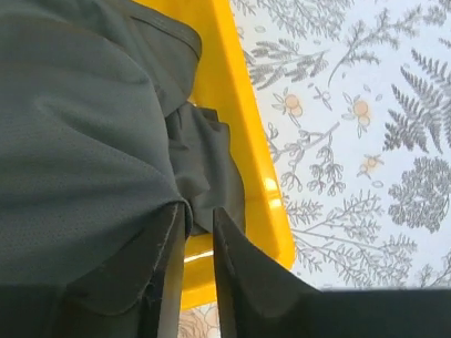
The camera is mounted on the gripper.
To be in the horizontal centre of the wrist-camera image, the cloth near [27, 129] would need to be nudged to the right.
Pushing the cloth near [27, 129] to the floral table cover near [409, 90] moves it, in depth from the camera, farther
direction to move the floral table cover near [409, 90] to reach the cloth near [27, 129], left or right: left
